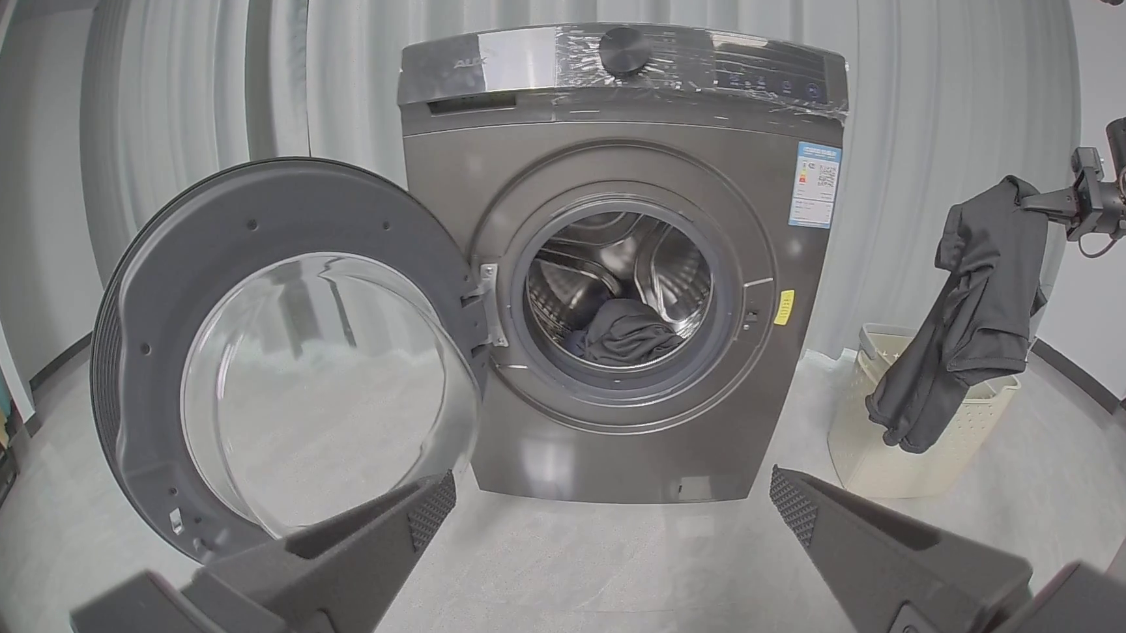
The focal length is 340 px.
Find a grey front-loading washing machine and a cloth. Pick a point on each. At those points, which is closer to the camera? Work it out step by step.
Grey front-loading washing machine: at (655, 166), depth ≈ 40.6 cm
Cloth: at (625, 333), depth ≈ 64.7 cm
Comparison: 40.6 < 64.7
Closer to the camera: grey front-loading washing machine
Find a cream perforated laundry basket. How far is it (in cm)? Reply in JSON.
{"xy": [873, 468], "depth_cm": 59.3}
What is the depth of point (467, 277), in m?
0.418
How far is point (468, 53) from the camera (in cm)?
34.4
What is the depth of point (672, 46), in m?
0.337
